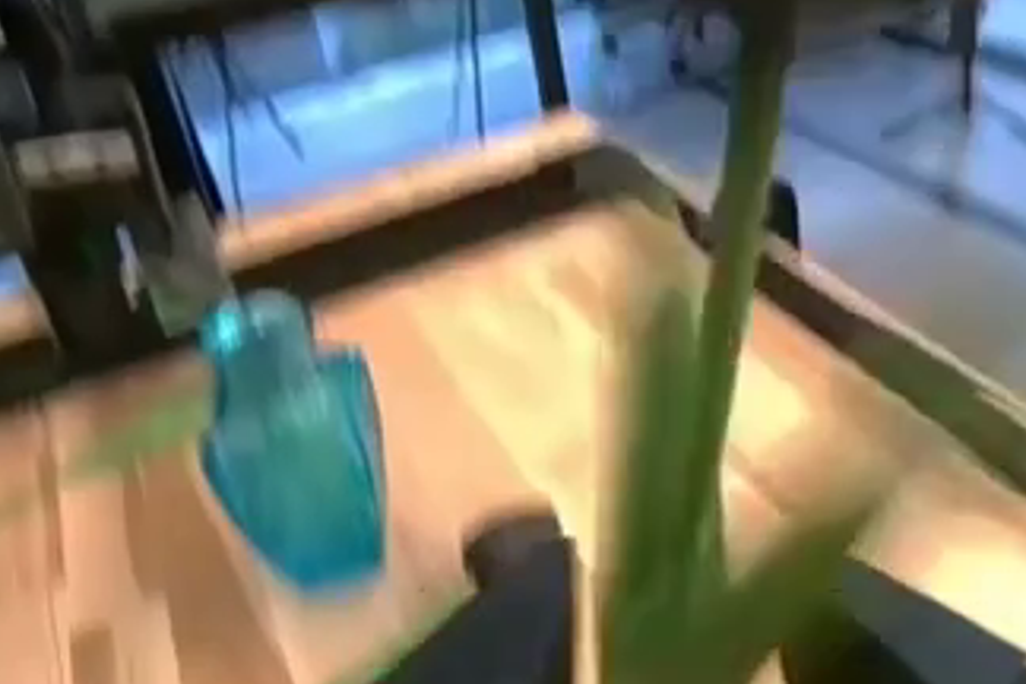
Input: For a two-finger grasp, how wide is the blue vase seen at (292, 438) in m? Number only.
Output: 0.071
